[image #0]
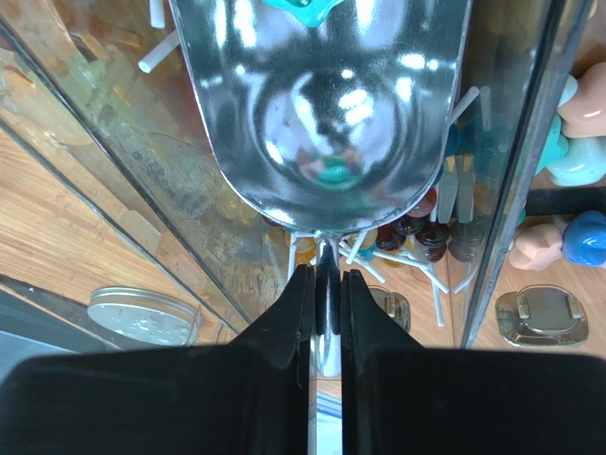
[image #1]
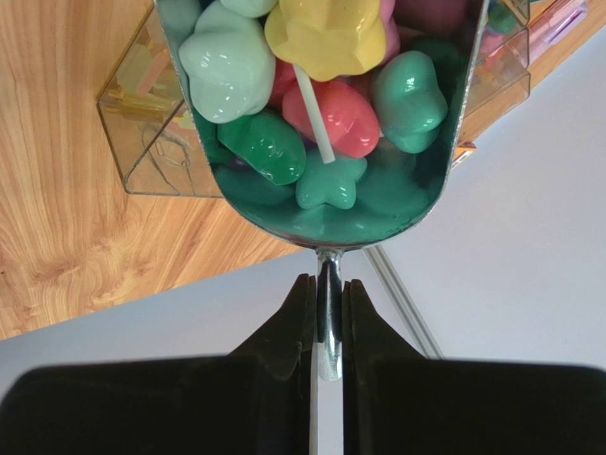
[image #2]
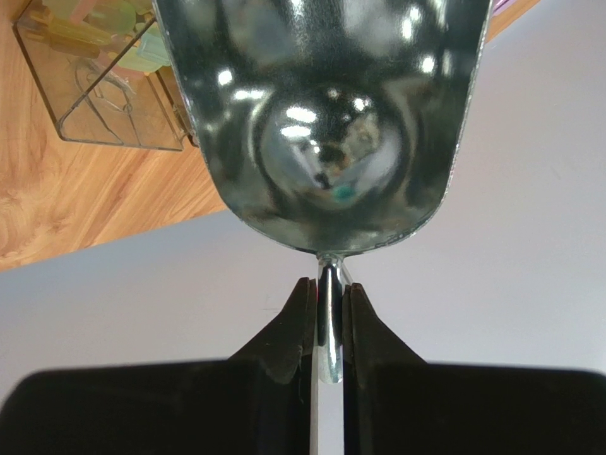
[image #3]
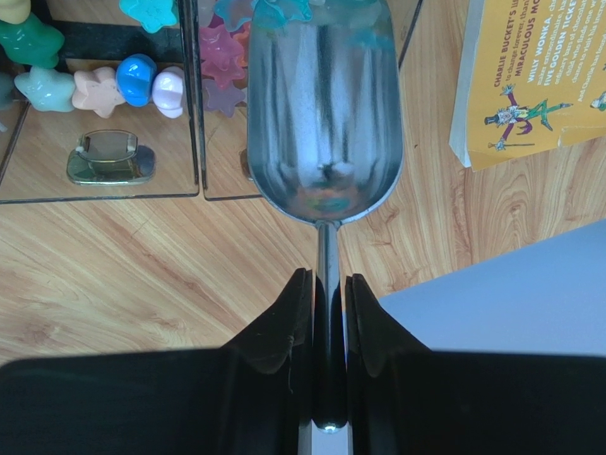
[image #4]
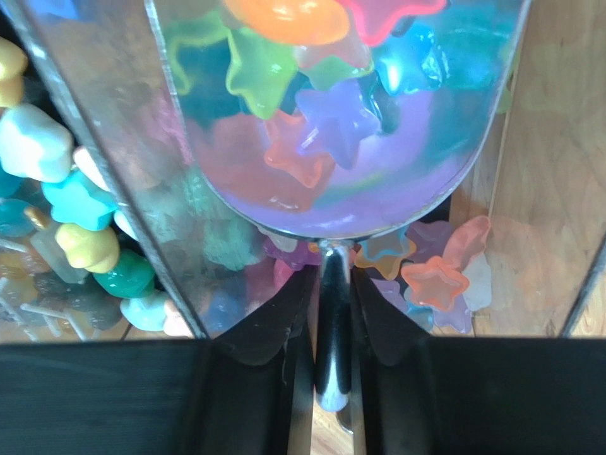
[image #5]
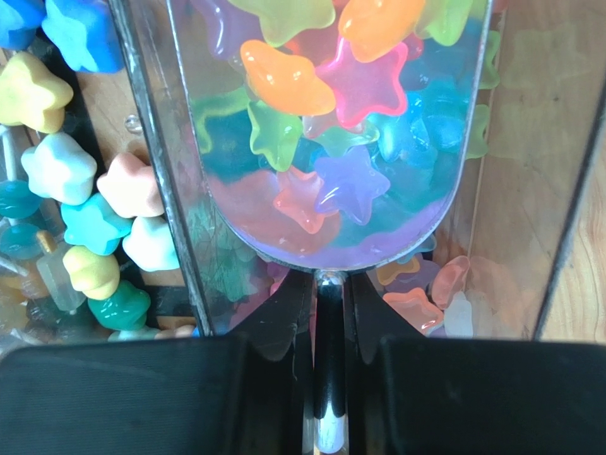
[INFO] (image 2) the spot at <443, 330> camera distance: 67 centimeters
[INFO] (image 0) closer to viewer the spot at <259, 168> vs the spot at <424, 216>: the spot at <259, 168>
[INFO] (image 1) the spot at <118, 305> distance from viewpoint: 60 centimeters
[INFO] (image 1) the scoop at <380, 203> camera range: 11 centimeters
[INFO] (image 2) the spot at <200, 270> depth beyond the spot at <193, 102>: 61 centimeters
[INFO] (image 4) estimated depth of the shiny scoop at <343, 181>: 11 centimeters
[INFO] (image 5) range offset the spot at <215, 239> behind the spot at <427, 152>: 4 centimeters
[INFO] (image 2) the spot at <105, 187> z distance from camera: 44 centimeters
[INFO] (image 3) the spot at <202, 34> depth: 18 centimeters
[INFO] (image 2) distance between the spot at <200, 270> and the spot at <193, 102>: 64 centimeters
